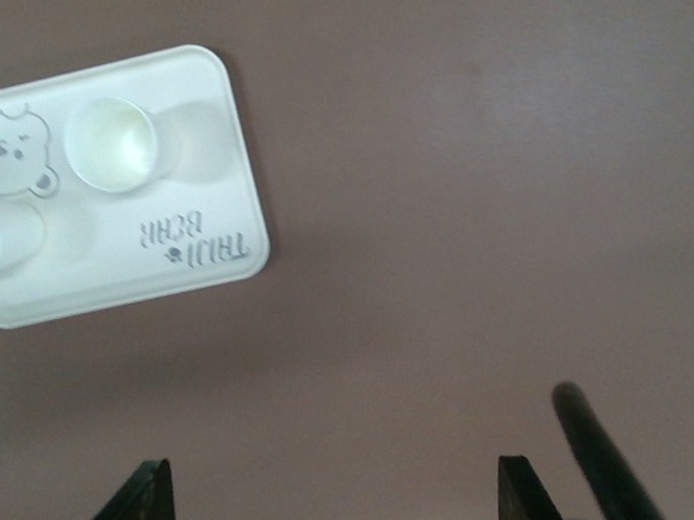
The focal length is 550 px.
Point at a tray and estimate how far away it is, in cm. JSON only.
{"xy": [185, 232], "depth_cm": 53.7}
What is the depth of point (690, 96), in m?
0.503
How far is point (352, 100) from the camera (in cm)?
51.4
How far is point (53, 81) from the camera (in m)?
0.519
